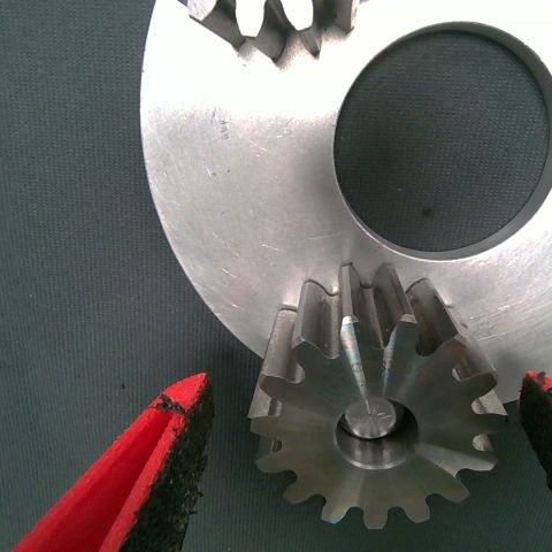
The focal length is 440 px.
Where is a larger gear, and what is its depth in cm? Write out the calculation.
Location: (370, 405)
Edge pixels: (298, 312), (430, 494)
Span in pixels = √((430 - 298)² + (494 - 312)²) = 225 px
Physical span ≈ 4.8 cm
Distance = focal length × physical span / span in pixels = 440 × 4.8 / 225 = 9.4 cm
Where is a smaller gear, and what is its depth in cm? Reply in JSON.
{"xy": [262, 23], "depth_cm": 6.8}
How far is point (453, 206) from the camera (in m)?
0.106
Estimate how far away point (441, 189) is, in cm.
10.5
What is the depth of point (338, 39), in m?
0.089
